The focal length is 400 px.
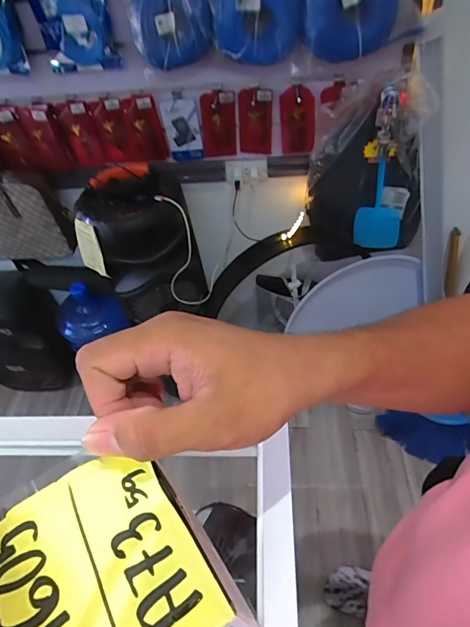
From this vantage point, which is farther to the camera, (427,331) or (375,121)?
(375,121)

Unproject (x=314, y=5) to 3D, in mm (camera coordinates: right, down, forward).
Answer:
(135, -527, 656)

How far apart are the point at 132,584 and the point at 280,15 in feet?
2.704

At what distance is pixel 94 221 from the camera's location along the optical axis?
2.942 feet

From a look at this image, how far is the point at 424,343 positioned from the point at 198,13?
0.722 metres

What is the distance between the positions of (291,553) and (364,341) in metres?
0.192

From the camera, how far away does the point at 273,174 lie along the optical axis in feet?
3.505

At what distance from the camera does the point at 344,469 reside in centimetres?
135.8

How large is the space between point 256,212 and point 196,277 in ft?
0.851

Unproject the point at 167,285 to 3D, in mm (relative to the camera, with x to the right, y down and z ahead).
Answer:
(-178, -76, 1055)

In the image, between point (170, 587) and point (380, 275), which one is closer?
point (170, 587)

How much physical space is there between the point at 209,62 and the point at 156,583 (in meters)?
0.875

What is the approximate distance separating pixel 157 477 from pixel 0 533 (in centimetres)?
7.5

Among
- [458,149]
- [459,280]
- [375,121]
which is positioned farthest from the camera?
[459,280]

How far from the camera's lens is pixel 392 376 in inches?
10.92

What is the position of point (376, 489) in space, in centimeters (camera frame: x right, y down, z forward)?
(46.9, 58.3, 133.3)

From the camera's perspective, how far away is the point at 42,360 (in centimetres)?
150.7

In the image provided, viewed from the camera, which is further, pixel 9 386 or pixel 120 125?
pixel 9 386

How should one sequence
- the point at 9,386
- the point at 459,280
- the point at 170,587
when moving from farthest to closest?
the point at 9,386, the point at 459,280, the point at 170,587

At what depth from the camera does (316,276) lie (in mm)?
1449

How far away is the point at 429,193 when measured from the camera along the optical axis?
1111 millimetres

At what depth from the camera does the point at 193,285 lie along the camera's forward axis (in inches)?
44.43

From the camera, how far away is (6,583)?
17.8 centimetres
